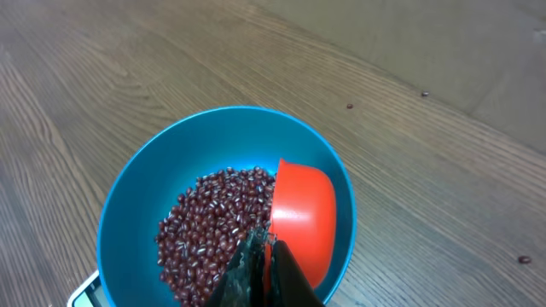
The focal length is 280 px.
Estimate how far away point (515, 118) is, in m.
0.30
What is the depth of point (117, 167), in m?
0.33
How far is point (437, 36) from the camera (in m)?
0.30
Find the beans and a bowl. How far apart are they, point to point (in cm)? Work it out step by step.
Beans: pixel (217, 226), depth ≈ 22.0 cm
Bowl: pixel (162, 171), depth ≈ 22.9 cm
Gap in the image plane ≈ 6.4 cm
Depth gap = 22.9 − 22.0 = 0.9 cm
Total distance = √(gap in the image plane² + depth gap²) = √(6.4² + 0.9²) = 6.5 cm
